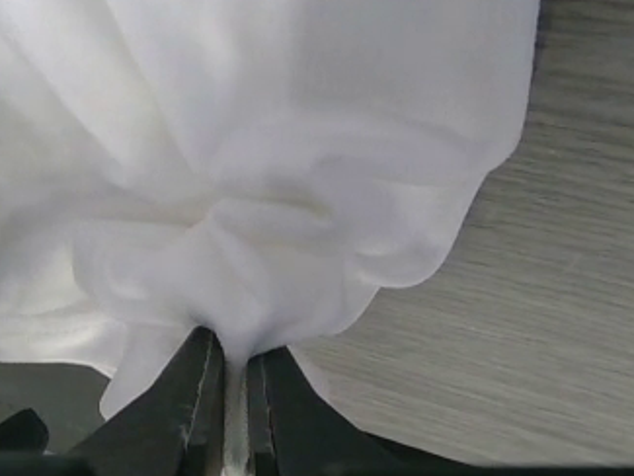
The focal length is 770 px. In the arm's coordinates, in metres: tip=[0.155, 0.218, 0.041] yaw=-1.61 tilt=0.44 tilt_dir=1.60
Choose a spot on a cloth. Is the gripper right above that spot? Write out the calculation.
Cloth: pixel (198, 36)
Where the gripper would land: (292, 244)
Error right in the image ≈ -0.018 m
Error up in the image ≈ 0.050 m
Image right, in the arm's axes = (cos(yaw), sin(yaw)) = (cos(-1.61), sin(-1.61)) = (-0.039, -0.999)
Image up, in the arm's axes = (-sin(yaw), cos(yaw)) = (0.999, -0.039)
Move = error right × image right + error up × image up = -0.018 × (-0.039, -0.999) + 0.050 × (0.999, -0.039) = (0.051, 0.016) m
New position = tip + move = (0.155, 0.218) + (0.051, 0.016) = (0.206, 0.234) m
Length of the move = √(0.051² + 0.016²) = 0.053 m
Lined up (within 0.02 m)? 0.053 ≥ 0.02, so no
